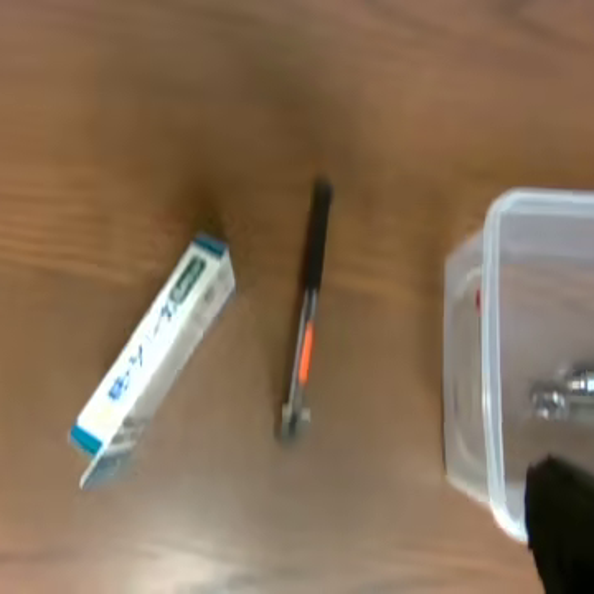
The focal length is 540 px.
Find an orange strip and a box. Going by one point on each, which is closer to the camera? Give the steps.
Orange strip: pixel (309, 332), depth ≈ 36.7 cm
Box: pixel (114, 418), depth ≈ 28.4 cm
Compare the depths: 28.4 < 36.7
Closer: box
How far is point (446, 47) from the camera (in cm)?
42.5
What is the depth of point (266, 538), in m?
0.35
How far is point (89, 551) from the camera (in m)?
0.34
